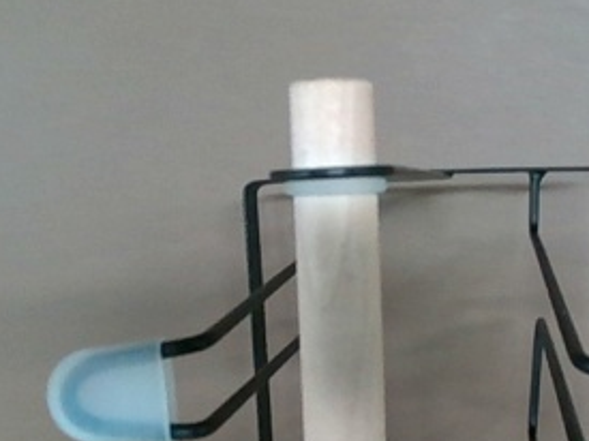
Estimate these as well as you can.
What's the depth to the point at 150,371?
0.162 meters
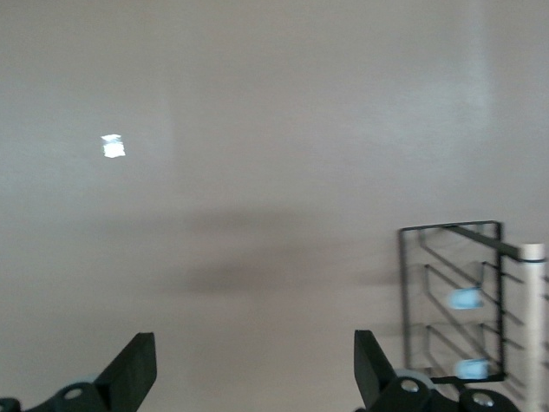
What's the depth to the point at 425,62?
0.437 meters
